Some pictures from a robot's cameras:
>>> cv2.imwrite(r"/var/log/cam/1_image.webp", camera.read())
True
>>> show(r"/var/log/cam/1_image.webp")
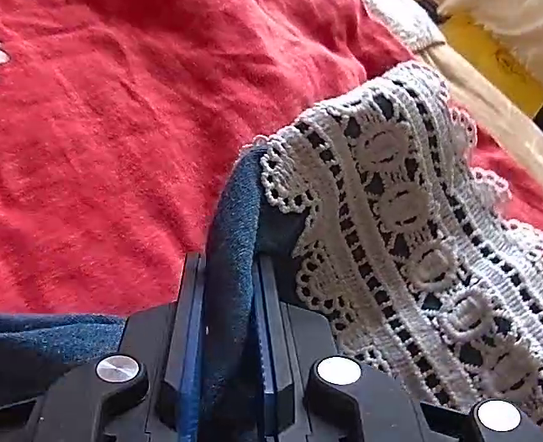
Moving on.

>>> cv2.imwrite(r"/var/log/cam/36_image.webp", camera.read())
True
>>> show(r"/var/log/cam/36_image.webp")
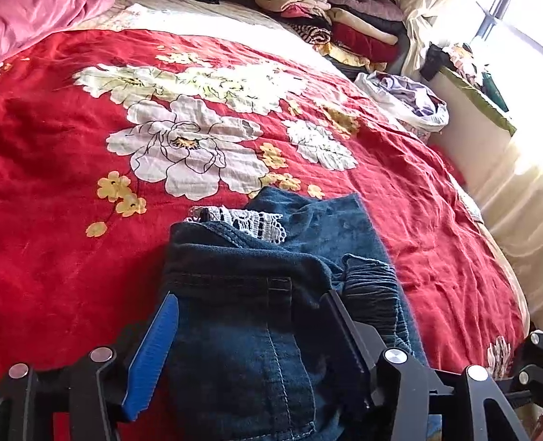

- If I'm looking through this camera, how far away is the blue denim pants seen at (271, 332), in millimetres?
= 147
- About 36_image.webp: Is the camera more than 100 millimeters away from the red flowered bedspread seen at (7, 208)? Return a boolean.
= True
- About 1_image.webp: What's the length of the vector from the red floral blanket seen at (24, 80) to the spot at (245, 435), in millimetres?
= 170
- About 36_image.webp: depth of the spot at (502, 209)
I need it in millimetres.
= 1216
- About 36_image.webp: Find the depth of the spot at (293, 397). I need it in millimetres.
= 121
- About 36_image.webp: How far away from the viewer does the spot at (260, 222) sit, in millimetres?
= 207
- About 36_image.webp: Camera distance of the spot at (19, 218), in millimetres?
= 161
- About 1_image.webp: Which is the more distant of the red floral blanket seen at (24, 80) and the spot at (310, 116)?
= red floral blanket seen at (24, 80)
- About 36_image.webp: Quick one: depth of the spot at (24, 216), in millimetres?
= 164
